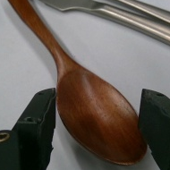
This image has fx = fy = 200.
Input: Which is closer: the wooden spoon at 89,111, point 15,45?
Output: wooden spoon at 89,111
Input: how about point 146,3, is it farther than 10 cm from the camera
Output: yes
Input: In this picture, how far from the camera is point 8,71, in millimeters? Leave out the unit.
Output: 150
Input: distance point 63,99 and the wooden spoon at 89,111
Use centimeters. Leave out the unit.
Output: 1.6
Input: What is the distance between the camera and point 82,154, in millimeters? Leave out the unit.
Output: 113
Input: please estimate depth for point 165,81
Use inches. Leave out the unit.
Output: 5.0
